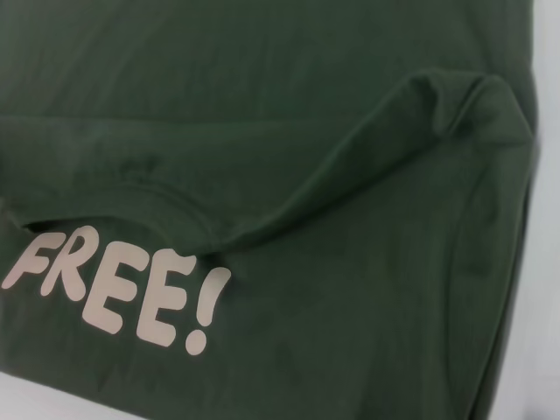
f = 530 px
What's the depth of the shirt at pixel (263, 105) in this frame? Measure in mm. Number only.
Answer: 332
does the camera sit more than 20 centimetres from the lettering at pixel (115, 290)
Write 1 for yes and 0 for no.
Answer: 1
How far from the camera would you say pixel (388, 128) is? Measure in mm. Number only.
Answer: 282
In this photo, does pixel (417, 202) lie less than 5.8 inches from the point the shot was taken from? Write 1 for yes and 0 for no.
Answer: 0
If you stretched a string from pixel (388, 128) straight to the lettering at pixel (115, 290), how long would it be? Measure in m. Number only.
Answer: 0.197
